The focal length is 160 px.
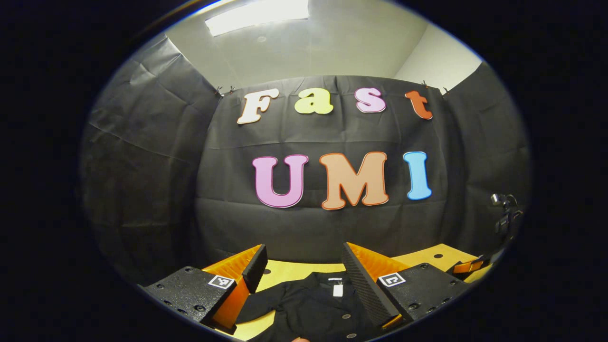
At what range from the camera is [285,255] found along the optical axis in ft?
2.101

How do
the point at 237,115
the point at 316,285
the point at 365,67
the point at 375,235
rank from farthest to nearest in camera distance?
the point at 365,67 → the point at 237,115 → the point at 375,235 → the point at 316,285

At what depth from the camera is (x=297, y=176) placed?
710 millimetres

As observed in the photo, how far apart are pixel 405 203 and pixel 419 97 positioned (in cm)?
78.5

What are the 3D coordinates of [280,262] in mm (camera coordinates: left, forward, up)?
(116, 611, -503)

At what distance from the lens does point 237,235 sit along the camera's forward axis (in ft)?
2.236

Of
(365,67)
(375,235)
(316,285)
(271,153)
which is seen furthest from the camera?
(365,67)

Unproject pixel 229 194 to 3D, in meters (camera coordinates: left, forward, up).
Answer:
(0.409, 0.749, -0.133)

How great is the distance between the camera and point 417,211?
1.815ft

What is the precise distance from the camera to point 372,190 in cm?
64.4

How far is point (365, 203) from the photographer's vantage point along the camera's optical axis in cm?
64.3

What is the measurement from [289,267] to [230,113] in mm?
1153

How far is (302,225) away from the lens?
66.4 centimetres

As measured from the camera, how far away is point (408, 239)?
0.536 metres

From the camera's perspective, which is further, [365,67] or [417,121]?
[365,67]

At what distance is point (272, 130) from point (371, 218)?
734 mm

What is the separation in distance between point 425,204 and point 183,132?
4.530 feet

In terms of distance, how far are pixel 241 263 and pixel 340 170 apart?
2.063ft

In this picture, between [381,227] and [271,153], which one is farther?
[271,153]

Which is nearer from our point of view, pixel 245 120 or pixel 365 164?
pixel 365 164

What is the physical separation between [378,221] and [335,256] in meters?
0.286

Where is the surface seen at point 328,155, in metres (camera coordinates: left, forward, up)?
(-0.116, 0.703, 0.093)

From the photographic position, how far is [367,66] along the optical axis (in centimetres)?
155.5
